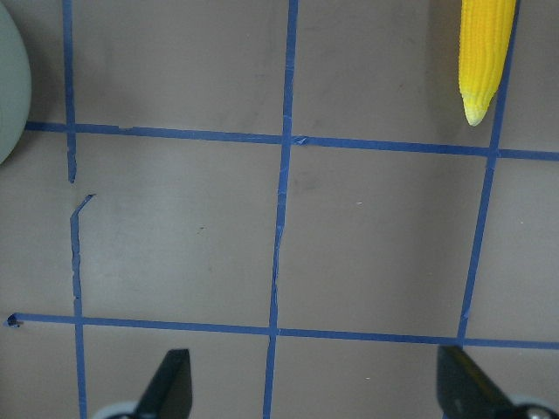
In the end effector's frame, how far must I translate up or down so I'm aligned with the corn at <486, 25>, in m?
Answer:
up by 0.211 metres
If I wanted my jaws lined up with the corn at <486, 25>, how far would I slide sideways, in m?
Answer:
right by 0.182 metres
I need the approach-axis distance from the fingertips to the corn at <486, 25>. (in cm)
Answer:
25.2 centimetres
